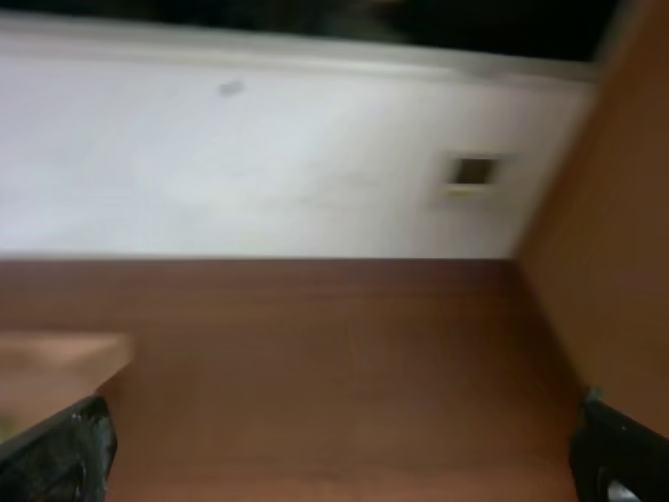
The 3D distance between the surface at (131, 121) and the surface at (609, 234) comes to 29.6 inches.
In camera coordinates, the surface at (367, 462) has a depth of 24.8 inches.
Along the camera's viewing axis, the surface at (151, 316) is 30.1 inches out.
